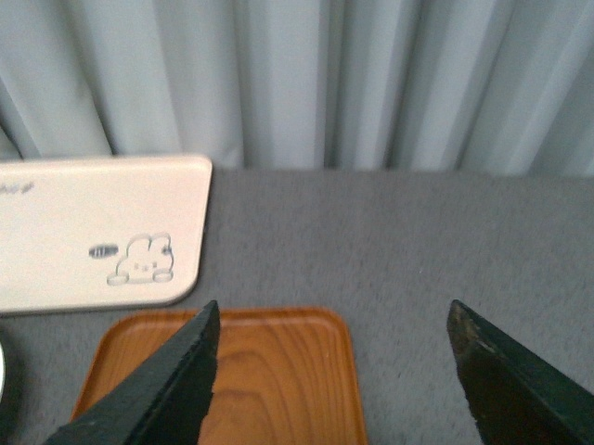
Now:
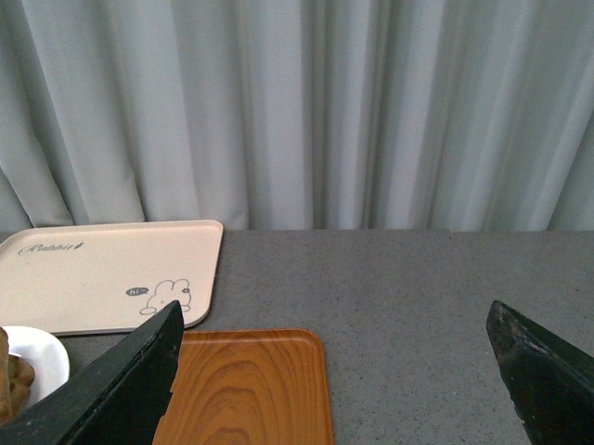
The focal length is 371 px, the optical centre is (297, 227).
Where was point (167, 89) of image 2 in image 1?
out of view
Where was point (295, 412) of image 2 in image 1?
[317, 427]
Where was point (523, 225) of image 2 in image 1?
[579, 167]
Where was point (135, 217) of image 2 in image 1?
[98, 148]
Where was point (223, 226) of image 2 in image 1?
[212, 164]
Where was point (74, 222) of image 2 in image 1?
[20, 153]
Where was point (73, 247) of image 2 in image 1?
[21, 190]
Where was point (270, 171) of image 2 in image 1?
[272, 93]
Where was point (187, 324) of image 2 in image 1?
[168, 299]
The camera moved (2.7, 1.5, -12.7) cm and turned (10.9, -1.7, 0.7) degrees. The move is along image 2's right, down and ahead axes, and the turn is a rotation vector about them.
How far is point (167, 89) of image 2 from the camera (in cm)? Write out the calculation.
In image 1: out of view, so can't triangulate
Depth ≈ 56.0 cm
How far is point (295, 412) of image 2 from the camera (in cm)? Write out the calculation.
In image 1: (317, 427)
Lens distortion: small
Corrected for the turn = (317, 427) rotated by (-10.9, 1.7, -0.7) degrees = (335, 530)
Shift in y = 530 − 412 = 118 px
Pixels from centre = 530 − 227 = 303 px
Depth = (focal length × move down − pixels from centre × move ahead) / shift = (371 × 1.5 − 303 × (-12.7)) / 118 = (556.5 − (-3848.1)) / 118 = 4404.6 / 118 = 37.3 cm
